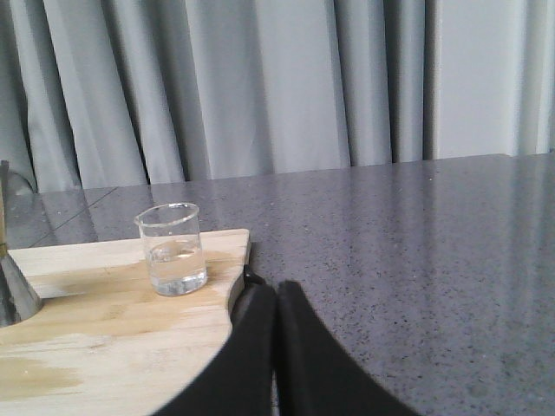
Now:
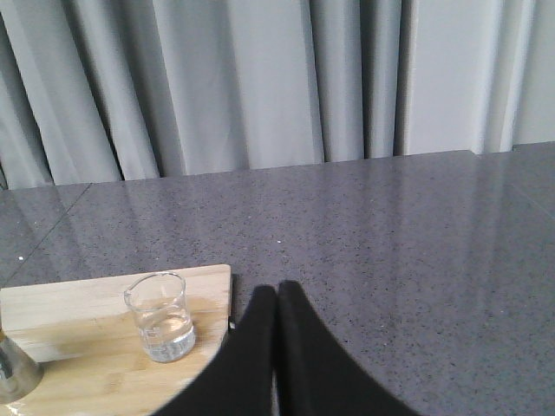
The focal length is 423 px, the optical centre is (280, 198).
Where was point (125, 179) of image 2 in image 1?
[151, 183]
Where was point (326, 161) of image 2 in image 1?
[352, 165]
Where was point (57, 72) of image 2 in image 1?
[94, 74]
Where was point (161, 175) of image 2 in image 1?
[187, 179]
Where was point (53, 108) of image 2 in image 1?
[87, 109]
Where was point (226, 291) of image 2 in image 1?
[243, 246]
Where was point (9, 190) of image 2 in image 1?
[39, 193]
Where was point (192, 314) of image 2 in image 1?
[206, 262]
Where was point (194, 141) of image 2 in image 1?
[220, 144]
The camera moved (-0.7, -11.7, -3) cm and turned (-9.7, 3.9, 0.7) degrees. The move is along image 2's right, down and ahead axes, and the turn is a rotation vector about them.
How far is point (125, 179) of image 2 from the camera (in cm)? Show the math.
Same point in image 1: (151, 183)
Lens distortion: small
With the camera's turn undone = (151, 183) rotated by (9.7, -3.9, -0.7) degrees = (115, 111)
Shift in y = 111 - 179 = -68 px
Pixels from centre = 111 - 198 = -87 px
Depth = (focal length * move down - pixels from centre * move ahead) / shift = (423 * (-11.7) - (-87) * (-3)) / (-68) = (-4949.1 - 261) / (-68) = -5210.1 / (-68) = 76.6 cm
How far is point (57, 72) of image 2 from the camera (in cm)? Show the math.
Same point in image 1: (94, 74)
Lens distortion: small
With the camera's turn undone = (94, 74) rotated by (9.7, -3.9, -0.7) degrees = (42, -12)
Shift in y = -12 - 72 = -84 px
Pixels from centre = -12 - 198 = -210 px
Depth = (focal length * move down - pixels from centre * move ahead) / shift = (423 * (-11.7) - (-210) * (-3)) / (-84) = (-4949.1 - 630) / (-84) = -5579.1 / (-84) = 66.4 cm
